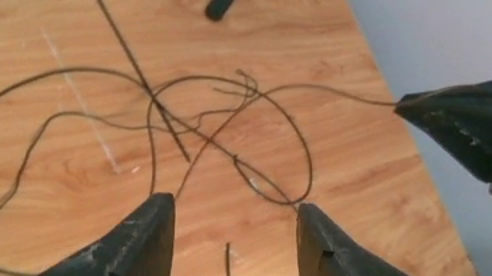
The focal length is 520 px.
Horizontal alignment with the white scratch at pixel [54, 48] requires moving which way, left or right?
left
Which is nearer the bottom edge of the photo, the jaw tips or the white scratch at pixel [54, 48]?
the jaw tips
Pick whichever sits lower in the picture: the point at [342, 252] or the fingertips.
the point at [342, 252]
